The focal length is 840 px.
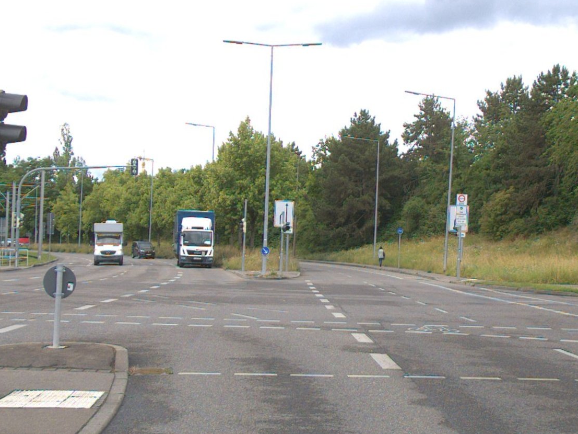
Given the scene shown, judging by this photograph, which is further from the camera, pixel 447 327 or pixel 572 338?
pixel 447 327

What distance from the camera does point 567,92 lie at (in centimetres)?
6870

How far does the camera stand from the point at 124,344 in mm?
12665

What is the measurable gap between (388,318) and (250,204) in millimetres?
42974

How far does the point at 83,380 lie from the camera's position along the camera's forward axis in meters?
9.25

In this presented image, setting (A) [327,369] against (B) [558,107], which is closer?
(A) [327,369]

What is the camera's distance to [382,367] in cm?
1074

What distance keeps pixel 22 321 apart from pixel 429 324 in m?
8.13

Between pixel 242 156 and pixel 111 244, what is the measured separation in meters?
11.4

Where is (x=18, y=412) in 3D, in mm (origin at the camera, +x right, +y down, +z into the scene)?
(-2392, 1644, 7457)

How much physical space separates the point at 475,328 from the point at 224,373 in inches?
315

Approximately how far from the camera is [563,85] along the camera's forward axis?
70.3 metres

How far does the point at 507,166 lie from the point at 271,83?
3822cm

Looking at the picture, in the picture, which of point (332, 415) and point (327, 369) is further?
point (327, 369)

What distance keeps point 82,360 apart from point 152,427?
3.54 m

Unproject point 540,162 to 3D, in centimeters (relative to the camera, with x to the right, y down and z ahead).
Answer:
(2081, -430, 6939)

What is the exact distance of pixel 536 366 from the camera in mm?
11017

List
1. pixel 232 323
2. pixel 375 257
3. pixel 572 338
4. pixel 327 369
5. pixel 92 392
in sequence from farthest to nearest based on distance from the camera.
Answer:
pixel 375 257, pixel 232 323, pixel 572 338, pixel 327 369, pixel 92 392

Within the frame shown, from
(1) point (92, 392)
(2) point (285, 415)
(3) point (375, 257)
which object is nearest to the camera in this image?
(2) point (285, 415)

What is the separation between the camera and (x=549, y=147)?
73748 millimetres

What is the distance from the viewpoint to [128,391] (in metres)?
8.76

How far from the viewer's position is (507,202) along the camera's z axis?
232 ft

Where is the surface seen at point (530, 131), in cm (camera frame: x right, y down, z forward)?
(1997, -674, 6965)
